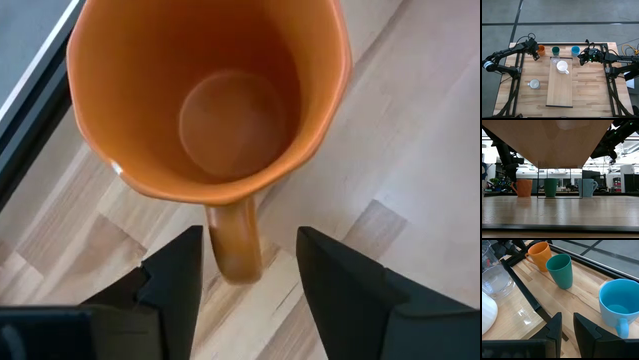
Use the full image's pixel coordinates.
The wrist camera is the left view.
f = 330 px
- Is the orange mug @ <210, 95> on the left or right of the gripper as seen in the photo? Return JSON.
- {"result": "left"}
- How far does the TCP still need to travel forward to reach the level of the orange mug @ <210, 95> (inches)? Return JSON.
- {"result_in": 4.0}
